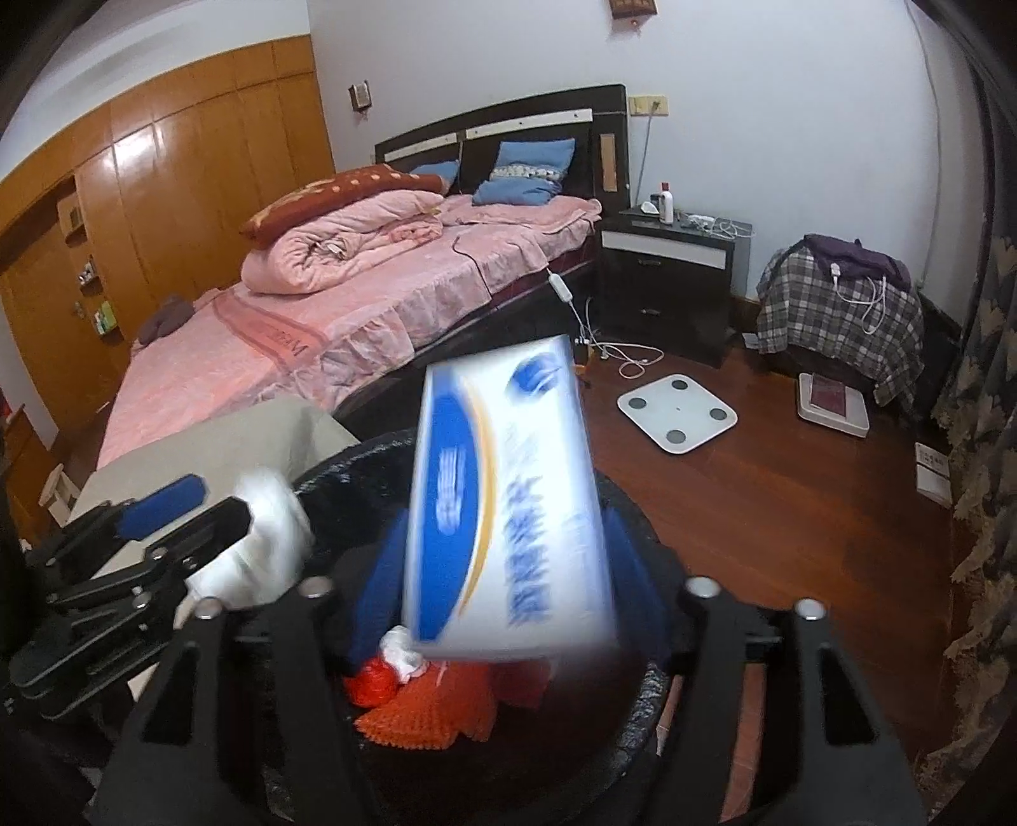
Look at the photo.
### Teleop here, how wide is the alcohol pad box at (506, 560) so I can set the jaws?
2.0 inches

### Estimate the camera's range to the alcohol pad box at (506, 560).
3.7 inches

